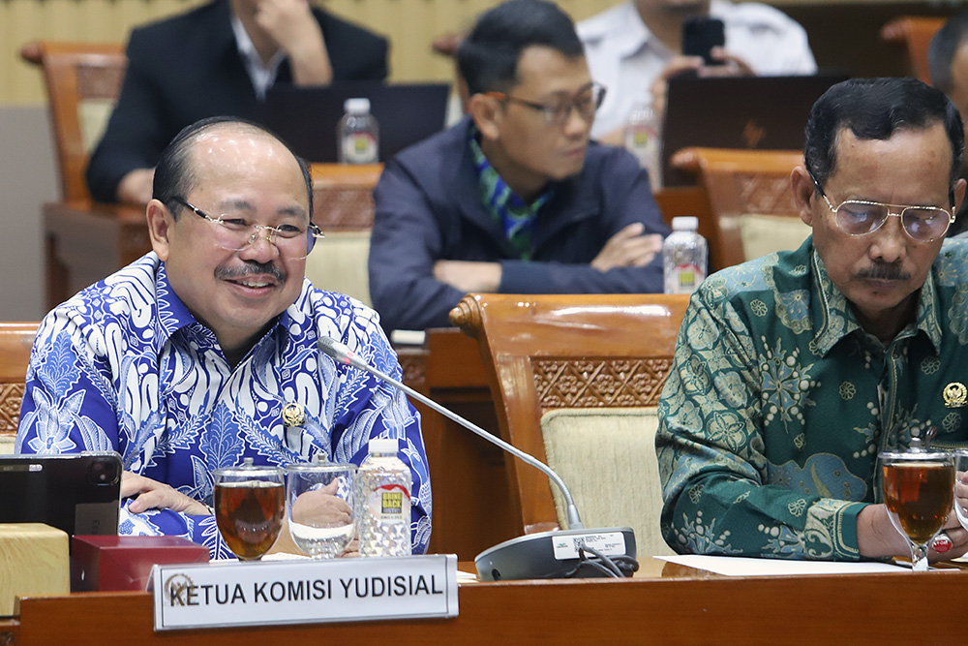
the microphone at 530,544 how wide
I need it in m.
0.11 m
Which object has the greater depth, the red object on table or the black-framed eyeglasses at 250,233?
The black-framed eyeglasses
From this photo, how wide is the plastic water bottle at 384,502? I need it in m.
0.05 m
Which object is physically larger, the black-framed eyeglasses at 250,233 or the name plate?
The name plate
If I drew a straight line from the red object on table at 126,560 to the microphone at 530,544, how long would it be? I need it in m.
0.38 m
